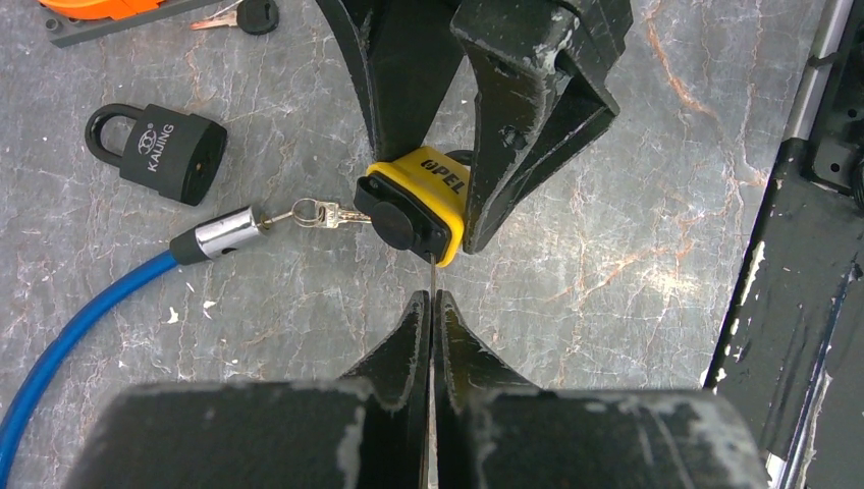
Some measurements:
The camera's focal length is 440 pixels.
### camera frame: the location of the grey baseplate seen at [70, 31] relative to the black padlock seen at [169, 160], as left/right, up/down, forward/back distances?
8.5 cm left, 9.5 cm up and 2.7 cm forward.

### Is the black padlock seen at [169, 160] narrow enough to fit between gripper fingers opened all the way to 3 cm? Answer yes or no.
No.

